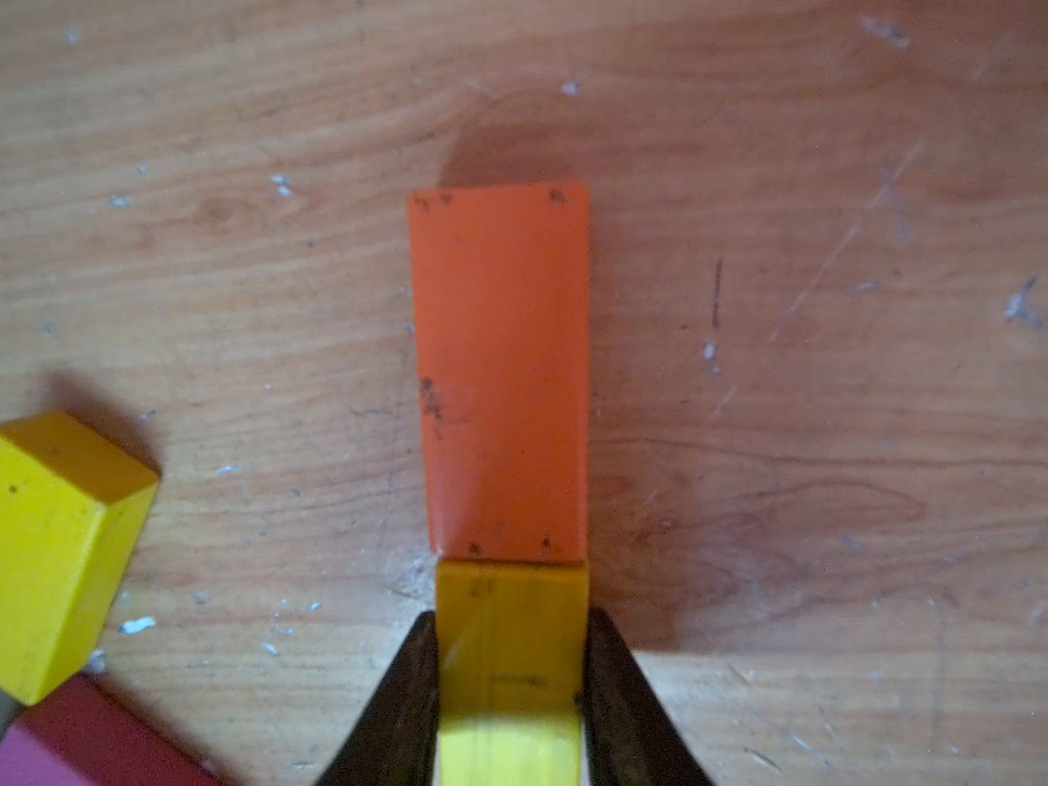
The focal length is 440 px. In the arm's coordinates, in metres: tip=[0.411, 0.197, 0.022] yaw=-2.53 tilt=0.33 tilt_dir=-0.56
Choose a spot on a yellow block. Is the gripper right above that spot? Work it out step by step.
Yellow block: at (511, 680)
Spot straight below the gripper: (516, 634)
Error right in the image ≈ 0.001 m
Error up in the image ≈ 0.002 m
Image right, in the arm's axes = (cos(yaw), sin(yaw)) = (cos(-2.53), sin(-2.53)) = (-0.819, -0.574)
Image up, in the arm's axes = (-sin(yaw), cos(yaw)) = (0.574, -0.819)
Move = error right × image right + error up × image up = 0.001 × (-0.819, -0.574) + 0.002 × (0.574, -0.819) = (0.000, -0.002) m
Target = tip + move = (0.411, 0.197) + (0.000, -0.002) = (0.411, 0.195) m
Length of the move = √(0.000² + (-0.002)²) = 0.002 m
Lined up (within 0.02 m)? 0.002 < 0.02, so yes
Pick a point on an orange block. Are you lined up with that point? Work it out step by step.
Orange block: at (500, 367)
Spot straight below the gripper: (516, 634)
Error right in the image ≈ -0.002 m
Error up in the image ≈ 0.056 m
Image right, in the arm's axes = (cos(yaw), sin(yaw)) = (cos(-2.53), sin(-2.53)) = (-0.819, -0.574)
Image up, in the arm's axes = (-sin(yaw), cos(yaw)) = (0.574, -0.819)
Move = error right × image right + error up × image up = -0.002 × (-0.819, -0.574) + 0.056 × (0.574, -0.819) = (0.034, -0.045) m
Target = tip + move = (0.411, 0.197) + (0.034, -0.045) = (0.445, 0.152) m
Length of the move = √(0.034² + (-0.045)²) = 0.056 m
Lined up (within 0.02 m)? 0.056 ≥ 0.02, so no
